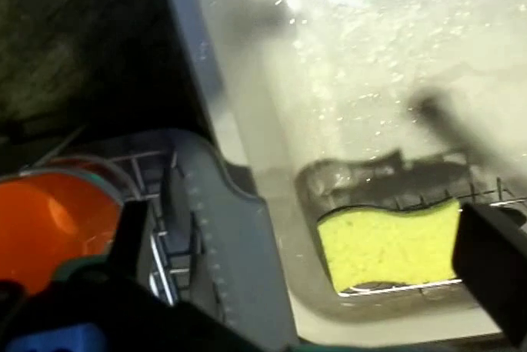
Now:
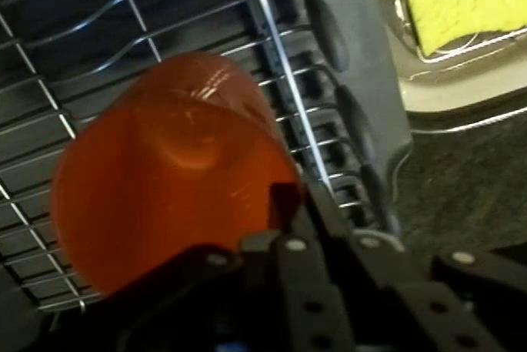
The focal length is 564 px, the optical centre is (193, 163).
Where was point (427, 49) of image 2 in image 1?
[338, 287]
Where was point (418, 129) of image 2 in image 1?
out of view
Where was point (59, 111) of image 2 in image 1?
out of view
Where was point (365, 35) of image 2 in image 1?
[263, 279]
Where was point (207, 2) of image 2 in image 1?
hidden
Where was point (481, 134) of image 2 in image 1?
out of view
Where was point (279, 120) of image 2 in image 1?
hidden
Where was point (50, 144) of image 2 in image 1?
out of view
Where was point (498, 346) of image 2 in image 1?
on the gripper
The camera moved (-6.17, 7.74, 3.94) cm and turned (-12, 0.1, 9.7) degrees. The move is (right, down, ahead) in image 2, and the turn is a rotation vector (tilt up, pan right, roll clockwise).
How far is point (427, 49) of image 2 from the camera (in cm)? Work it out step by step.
In image 1: (338, 287)
Lens distortion: small
With the camera's turn undone = (338, 287) rotated by (12, -0.1, -9.7) degrees = (343, 142)
Parallax in y = 142 - 49 = 93 px
Pixels from centre = 142 - 163 = -21 px
Depth = (focal length · move down - pixels from centre · move ahead) / parallax = (564 · 7.74 - (-21) · 3.94) / 93 = (4365.36 - (-82.74)) / 93 = 4448.1 / 93 = 47.8 cm
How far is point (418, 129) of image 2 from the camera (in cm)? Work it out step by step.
In image 1: out of view, so can't triangulate
Estimated depth ≈ 46.4 cm
